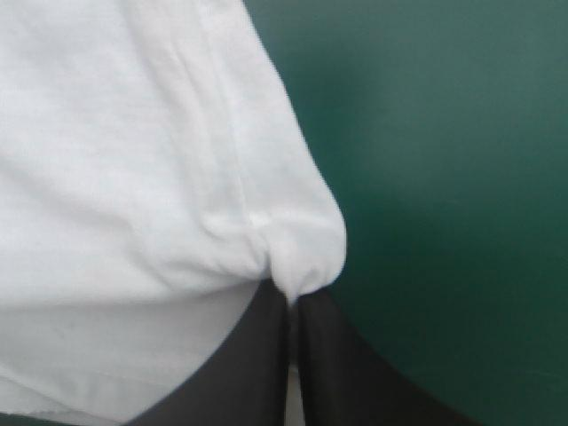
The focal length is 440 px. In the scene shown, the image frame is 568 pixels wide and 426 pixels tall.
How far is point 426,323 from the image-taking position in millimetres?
120

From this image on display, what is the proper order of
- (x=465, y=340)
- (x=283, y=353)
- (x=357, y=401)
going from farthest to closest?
1. (x=465, y=340)
2. (x=283, y=353)
3. (x=357, y=401)

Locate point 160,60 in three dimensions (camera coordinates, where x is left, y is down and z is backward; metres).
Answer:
(0.028, -0.030, -0.102)

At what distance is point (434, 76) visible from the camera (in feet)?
0.334

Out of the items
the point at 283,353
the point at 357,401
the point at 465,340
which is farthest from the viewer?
the point at 465,340

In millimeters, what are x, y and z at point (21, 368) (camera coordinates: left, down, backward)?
(74, 50, -125)

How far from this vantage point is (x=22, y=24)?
0.101 metres

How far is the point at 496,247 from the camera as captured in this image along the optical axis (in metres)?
0.113

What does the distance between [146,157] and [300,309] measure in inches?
2.06

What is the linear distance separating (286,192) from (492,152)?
5.0 centimetres

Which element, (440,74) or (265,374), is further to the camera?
(440,74)

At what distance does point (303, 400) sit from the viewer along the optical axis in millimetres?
100

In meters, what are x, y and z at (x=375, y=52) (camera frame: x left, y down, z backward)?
(-0.021, -0.032, -0.101)

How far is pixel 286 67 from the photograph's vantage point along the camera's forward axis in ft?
0.338

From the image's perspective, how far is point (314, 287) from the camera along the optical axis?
0.356ft

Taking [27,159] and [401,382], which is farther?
[27,159]

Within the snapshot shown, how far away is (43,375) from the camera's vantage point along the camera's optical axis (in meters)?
0.126

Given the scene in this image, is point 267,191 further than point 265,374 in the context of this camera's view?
Yes

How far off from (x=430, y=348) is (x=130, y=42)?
0.110 metres

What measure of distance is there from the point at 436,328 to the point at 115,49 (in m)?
0.108

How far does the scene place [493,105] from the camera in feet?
0.338

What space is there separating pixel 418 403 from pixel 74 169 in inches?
3.56

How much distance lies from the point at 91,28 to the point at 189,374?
93 millimetres
